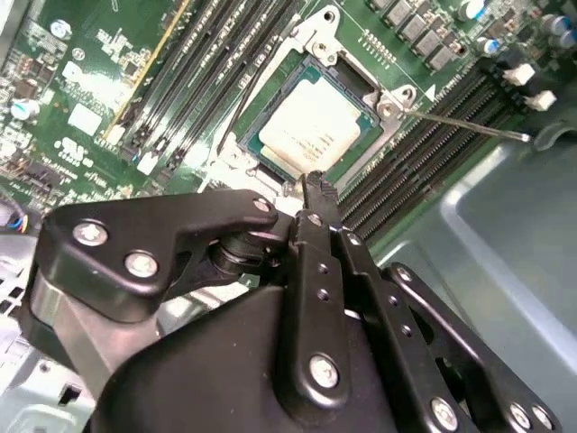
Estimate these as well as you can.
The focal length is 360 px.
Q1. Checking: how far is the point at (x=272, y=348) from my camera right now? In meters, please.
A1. 0.073 m

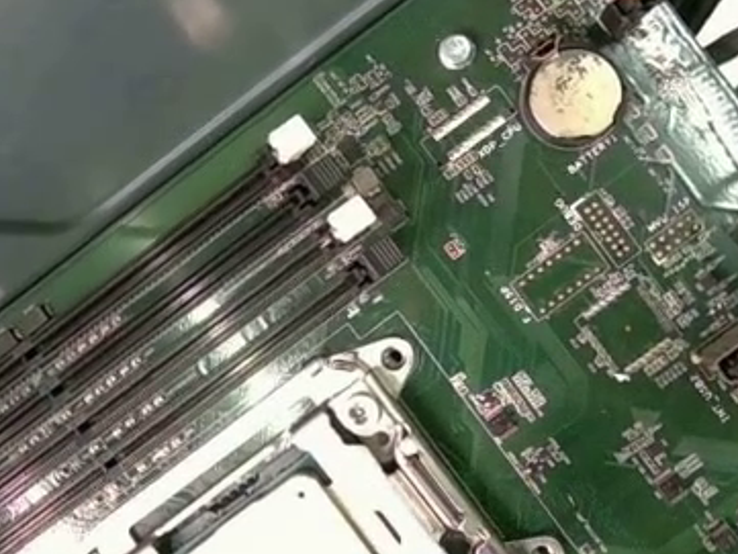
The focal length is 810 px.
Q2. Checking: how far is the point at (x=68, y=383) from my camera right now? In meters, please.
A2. 0.189 m

